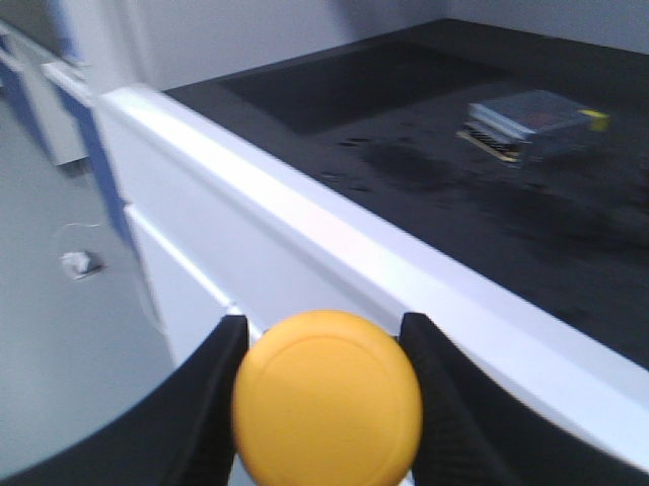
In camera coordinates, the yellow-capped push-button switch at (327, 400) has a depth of 9.3 cm.
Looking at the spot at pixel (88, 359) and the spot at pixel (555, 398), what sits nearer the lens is the spot at pixel (555, 398).
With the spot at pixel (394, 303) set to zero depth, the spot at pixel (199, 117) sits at 27.8 cm.
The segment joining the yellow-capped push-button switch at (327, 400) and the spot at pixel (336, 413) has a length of 0.3 cm.
